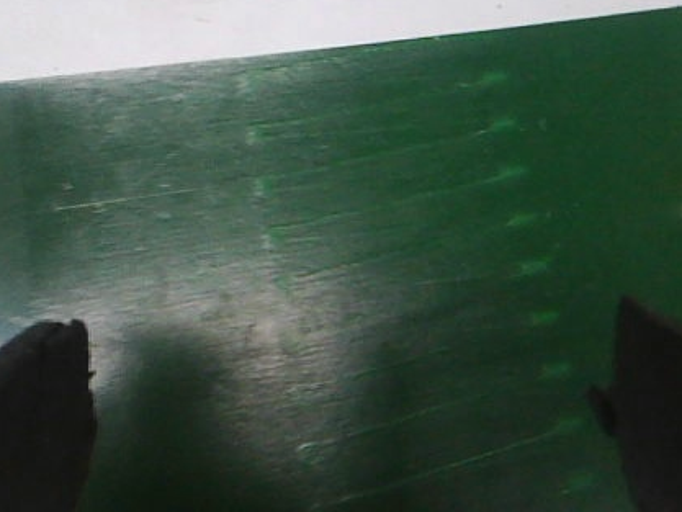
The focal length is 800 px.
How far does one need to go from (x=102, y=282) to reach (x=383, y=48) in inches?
4.15

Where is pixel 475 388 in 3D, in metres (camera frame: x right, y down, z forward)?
(0.038, 0.037, 0.231)

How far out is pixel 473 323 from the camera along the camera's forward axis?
0.233 metres

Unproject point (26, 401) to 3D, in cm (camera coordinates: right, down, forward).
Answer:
(-3.6, 1.7, 9.5)

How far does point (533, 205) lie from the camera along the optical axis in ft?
0.790

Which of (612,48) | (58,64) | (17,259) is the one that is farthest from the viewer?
(58,64)

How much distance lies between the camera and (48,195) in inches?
8.53

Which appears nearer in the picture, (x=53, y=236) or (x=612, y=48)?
(x=53, y=236)

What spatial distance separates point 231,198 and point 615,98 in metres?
0.125

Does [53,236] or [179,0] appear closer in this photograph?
[53,236]

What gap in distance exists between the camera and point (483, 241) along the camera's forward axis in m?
0.237

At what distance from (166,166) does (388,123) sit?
6.6cm

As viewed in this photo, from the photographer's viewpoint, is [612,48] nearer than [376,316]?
No

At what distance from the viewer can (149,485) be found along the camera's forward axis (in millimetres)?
214

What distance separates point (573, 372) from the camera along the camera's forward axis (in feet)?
0.775

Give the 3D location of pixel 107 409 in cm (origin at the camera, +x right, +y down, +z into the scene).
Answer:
(-6.1, 4.0, 21.4)

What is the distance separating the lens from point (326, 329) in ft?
0.743

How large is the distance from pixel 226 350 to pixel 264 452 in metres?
0.029

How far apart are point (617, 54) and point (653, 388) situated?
0.174m

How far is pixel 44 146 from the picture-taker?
218 millimetres

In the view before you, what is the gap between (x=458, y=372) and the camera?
231 mm

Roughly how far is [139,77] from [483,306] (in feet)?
0.387

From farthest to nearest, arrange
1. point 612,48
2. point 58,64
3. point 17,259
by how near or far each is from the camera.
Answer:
point 58,64
point 612,48
point 17,259
